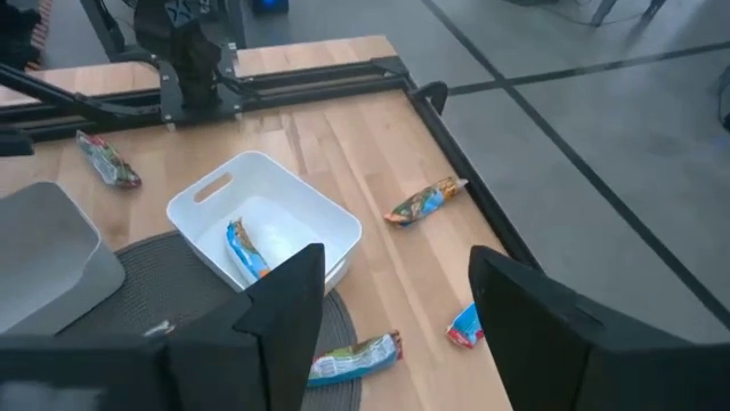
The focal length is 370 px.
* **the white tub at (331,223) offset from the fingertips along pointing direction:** 32.7 cm
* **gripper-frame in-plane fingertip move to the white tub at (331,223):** 5.3 cm left / 12.9 cm down
